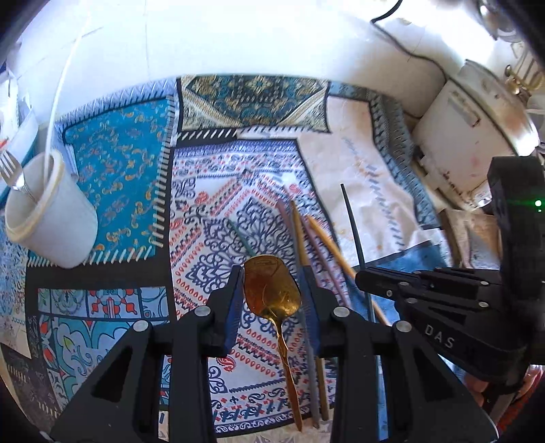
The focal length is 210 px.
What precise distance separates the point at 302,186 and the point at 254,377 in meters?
0.21

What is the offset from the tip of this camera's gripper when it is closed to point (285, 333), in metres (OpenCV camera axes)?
(0.011, 0.066, 0.035)

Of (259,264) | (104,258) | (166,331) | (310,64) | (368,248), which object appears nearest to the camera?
(166,331)

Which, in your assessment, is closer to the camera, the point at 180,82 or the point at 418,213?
the point at 180,82

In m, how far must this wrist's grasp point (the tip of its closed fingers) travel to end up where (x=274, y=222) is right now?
0.09

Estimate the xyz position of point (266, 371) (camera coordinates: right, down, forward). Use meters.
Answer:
(-0.006, 0.131, 0.146)

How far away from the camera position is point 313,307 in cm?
8.4

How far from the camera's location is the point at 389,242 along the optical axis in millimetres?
236

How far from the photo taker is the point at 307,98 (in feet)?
1.00

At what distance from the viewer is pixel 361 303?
0.629 feet

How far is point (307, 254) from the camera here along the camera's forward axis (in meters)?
0.20

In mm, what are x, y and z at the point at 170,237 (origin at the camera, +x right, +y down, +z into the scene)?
(-99, 17, 185)

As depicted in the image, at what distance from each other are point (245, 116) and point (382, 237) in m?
0.26

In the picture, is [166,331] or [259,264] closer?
[166,331]

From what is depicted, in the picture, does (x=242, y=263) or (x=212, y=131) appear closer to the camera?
(x=242, y=263)

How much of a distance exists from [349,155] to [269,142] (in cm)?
12.3

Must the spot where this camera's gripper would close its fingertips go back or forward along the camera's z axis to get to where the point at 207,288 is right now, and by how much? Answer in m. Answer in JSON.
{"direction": "forward", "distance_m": 0.041}

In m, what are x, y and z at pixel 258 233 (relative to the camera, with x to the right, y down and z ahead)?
(-0.014, 0.014, 0.207)

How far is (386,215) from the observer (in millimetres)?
256

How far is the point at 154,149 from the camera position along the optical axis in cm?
23.2

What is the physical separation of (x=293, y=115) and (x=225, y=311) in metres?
0.32

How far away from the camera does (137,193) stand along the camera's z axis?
19.9 cm

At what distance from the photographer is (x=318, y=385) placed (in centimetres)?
14.3

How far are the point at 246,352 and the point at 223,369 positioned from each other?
0.03 meters

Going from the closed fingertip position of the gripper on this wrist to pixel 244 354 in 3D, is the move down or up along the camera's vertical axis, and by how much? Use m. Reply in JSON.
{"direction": "down", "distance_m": 0.080}

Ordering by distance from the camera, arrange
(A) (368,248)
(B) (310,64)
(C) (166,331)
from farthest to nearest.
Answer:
1. (B) (310,64)
2. (A) (368,248)
3. (C) (166,331)

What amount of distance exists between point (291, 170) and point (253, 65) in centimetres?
17.7
